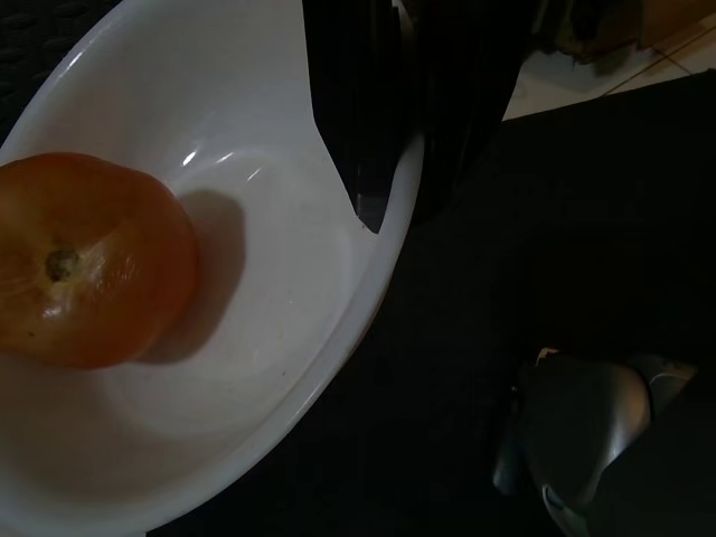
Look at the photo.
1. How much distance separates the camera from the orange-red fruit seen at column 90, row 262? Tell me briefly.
0.117 m, roughly.
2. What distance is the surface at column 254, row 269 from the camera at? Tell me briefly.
About 0.142 m.
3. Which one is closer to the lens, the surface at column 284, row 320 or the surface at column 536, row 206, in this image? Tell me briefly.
The surface at column 284, row 320, I think.
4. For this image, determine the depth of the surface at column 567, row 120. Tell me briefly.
Roughly 0.555 m from the viewpoint.
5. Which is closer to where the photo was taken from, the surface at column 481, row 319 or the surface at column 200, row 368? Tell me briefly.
The surface at column 200, row 368 is in front.
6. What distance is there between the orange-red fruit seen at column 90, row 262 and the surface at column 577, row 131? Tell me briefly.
Somewhere around 0.578 m.
